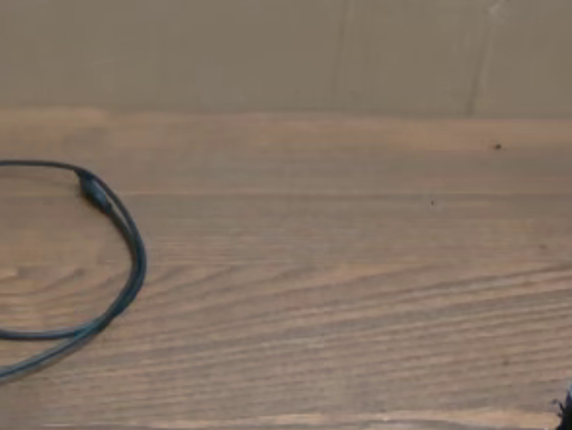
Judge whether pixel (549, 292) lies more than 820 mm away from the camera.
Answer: no
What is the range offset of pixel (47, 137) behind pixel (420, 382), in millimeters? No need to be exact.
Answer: approx. 198 mm
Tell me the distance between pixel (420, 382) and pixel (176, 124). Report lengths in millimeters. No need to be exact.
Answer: approx. 344 mm
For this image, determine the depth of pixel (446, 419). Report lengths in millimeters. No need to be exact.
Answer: approx. 319 mm
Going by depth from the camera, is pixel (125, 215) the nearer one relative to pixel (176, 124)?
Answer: yes
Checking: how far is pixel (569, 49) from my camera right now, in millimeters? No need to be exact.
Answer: approx. 641 mm
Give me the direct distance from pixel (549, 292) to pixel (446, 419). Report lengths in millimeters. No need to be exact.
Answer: approx. 143 mm
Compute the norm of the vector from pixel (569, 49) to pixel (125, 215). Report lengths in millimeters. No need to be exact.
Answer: approx. 476 mm
